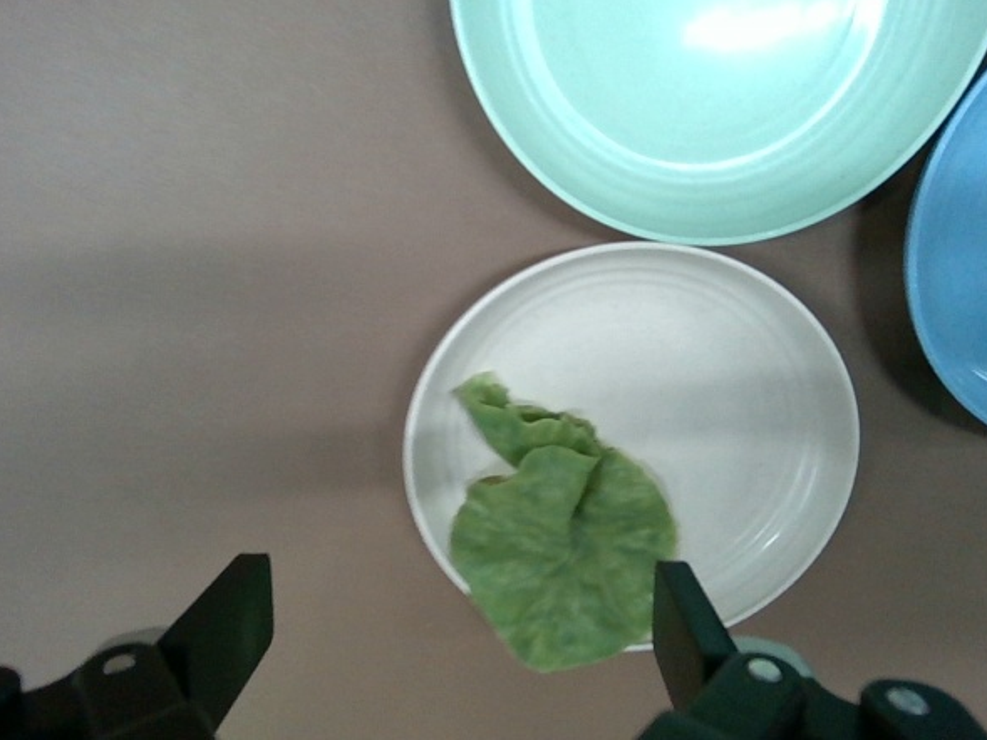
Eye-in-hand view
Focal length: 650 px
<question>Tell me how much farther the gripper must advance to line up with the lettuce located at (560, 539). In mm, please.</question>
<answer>About 139 mm.</answer>
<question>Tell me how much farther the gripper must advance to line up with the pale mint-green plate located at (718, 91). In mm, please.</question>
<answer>About 107 mm.</answer>
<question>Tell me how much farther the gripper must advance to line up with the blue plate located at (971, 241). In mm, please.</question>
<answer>About 117 mm.</answer>
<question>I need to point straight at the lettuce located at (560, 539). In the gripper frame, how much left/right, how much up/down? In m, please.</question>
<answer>You'd move 0.036 m right and 0.042 m down.</answer>
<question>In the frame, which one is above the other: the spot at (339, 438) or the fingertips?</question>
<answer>In the frame, the spot at (339, 438) is above the fingertips.</answer>
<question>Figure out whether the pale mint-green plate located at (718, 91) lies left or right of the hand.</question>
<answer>Hmm, right.</answer>
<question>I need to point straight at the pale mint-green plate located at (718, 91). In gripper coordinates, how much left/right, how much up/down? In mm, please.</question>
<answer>Shift 95 mm right and 155 mm up.</answer>
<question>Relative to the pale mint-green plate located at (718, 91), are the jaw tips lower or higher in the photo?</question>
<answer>In the photo, the jaw tips appear lower than the pale mint-green plate located at (718, 91).</answer>
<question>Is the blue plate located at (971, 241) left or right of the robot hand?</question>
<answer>Pretty sure it's right.</answer>
